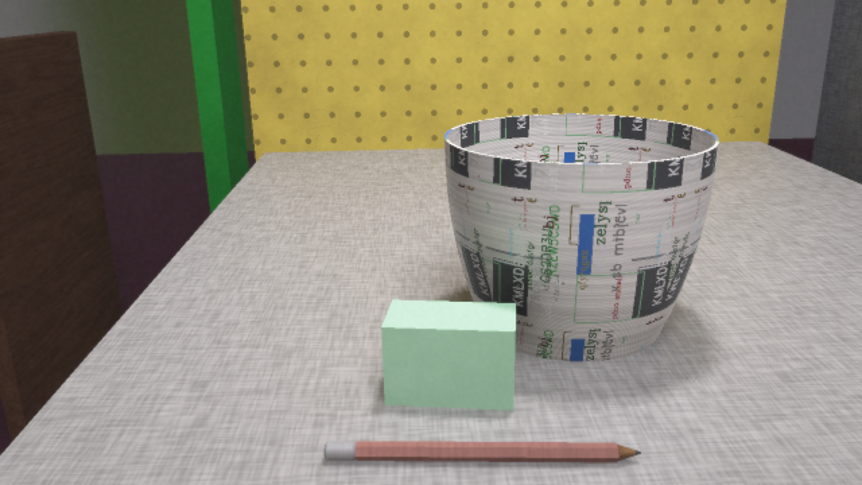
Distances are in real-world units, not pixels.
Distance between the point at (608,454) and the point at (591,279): 89 mm
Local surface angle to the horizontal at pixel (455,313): 0 degrees
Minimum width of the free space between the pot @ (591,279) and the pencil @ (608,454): 78 mm
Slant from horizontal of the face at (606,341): 70 degrees
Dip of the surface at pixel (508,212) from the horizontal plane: 86 degrees
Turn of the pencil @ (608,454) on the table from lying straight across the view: 2 degrees
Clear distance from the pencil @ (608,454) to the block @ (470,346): 35 mm
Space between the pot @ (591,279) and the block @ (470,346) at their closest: 12 mm
